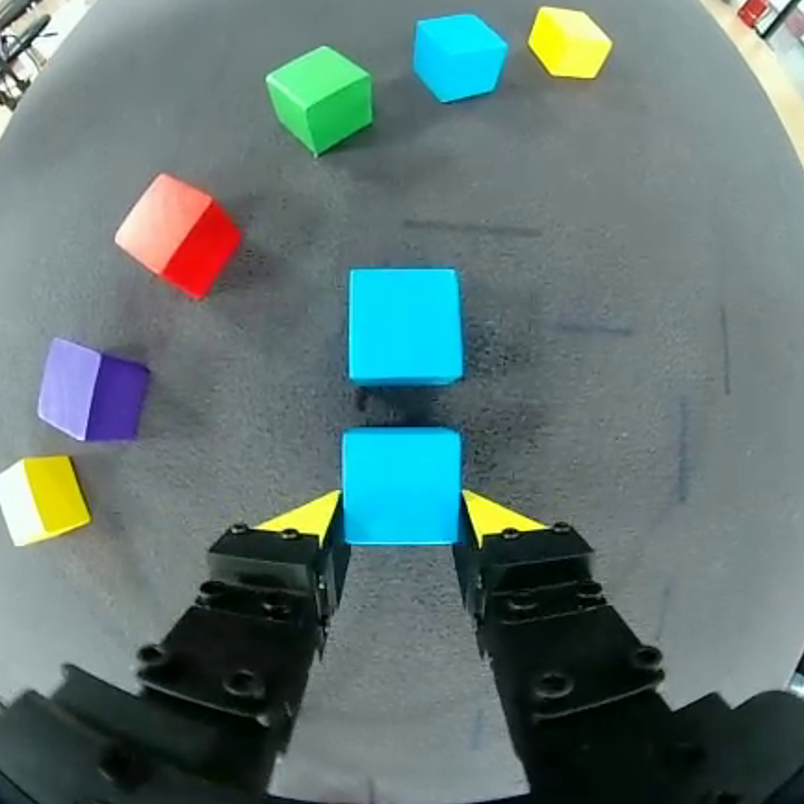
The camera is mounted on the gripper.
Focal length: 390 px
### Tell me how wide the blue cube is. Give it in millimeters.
30

